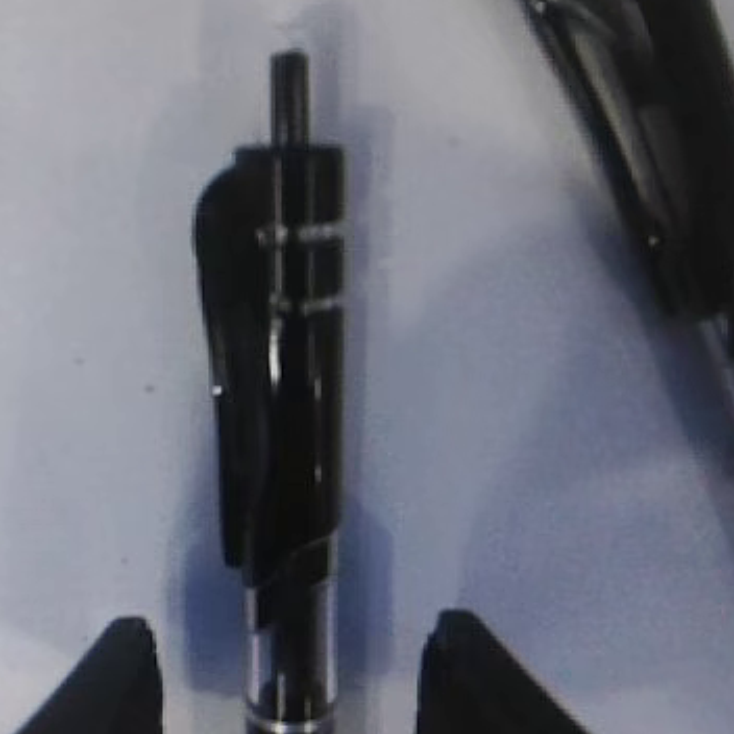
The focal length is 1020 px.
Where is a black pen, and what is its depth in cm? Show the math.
Position in the image: (286, 470)
Endpoints: (219, 509), (340, 509)
Apparent size = 340 - 219 = 121 px
True size ~ 1.4 cm
Distance = focal length * true size / apparent size = 1020 * 1.4 / 121 = 11.8 cm
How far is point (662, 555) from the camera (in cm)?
12.4
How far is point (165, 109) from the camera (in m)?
0.110
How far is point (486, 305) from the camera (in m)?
0.115
